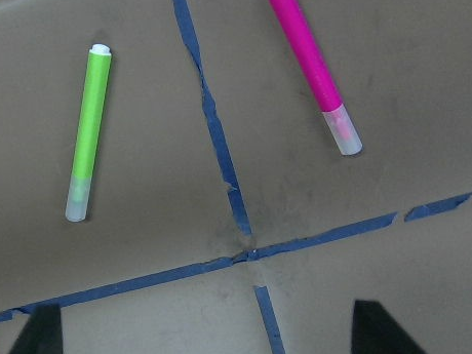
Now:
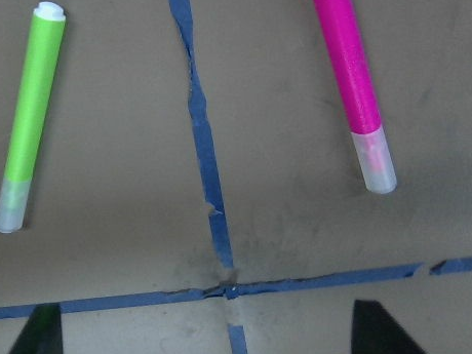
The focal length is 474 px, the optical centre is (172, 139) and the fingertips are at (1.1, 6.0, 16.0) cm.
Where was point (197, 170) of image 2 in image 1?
[214, 157]
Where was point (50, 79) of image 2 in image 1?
[103, 98]
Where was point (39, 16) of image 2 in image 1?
[94, 53]
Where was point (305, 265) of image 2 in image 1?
[307, 225]
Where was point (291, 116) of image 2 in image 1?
[278, 106]
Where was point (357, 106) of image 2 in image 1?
[322, 91]
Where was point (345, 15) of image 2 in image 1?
[302, 29]
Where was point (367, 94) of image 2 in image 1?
[328, 82]
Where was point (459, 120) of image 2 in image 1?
[398, 95]
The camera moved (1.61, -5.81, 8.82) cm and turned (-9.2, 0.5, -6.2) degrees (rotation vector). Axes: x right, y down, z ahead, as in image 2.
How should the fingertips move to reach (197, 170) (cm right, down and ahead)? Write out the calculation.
In image 1: (214, 157)
Lens distortion: small
Without the rotation = (214, 157) rotated by (9.2, -0.5, 6.2) degrees = (212, 85)
Parallax in y = 85 - 170 = -85 px
Pixels from centre = 85 - 139 = -54 px
Depth = (focal length × move down - pixels from centre × move ahead) / parallax = (474 × (-5.81) - (-54) × 8.82) / (-85) = (-2753.94 - (-476.28)) / (-85) = -2277.66 / (-85) = 26.8 cm
Right of the camera = (x - centre x) × depth / focal length = (197 - 172) × 26.8 / 474 = 1.4 cm
Down from the camera = (y - centre y) × depth / focal length = (170 - 139) × 26.8 / 474 = 1.8 cm
Offset = (right, down, depth) - fingertips = (1.4, 1.8, 26.8) - (1.1, 6.0, 16.0) = (0.3, -4.2, 10.8) cm
Would closing now pinch that exact spot? no
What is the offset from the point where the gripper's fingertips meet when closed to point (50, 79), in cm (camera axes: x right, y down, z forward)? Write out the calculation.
In image 1: (103, 98)
Lens distortion: small
Without the rotation = (103, 98) rotated by (9.2, -0.5, 6.2) degrees = (106, 12)
Parallax in y = 12 - 79 = -67 px
Pixels from centre = 12 - 139 = -127 px
Depth = (focal length × move down - pixels from centre × move ahead) / parallax = (474 × (-5.81) - (-127) × 8.82) / (-67) = (-2753.94 - (-1120.14)) / (-67) = -1633.8 / (-67) = 24.4 cm
Right of the camera = (x - centre x) × depth / focal length = (50 - 172) × 24.4 / 474 = -6.3 cm
Down from the camera = (y - centre y) × depth / focal length = (79 - 139) × 24.4 / 474 = -3.1 cm
Offset = (right, down, depth) - fingertips = (-6.3, -3.1, 24.4) - (1.1, 6.0, 16.0) = (-7.4, -9.1, 8.4) cm
Would closing now pinch that exact spot? no
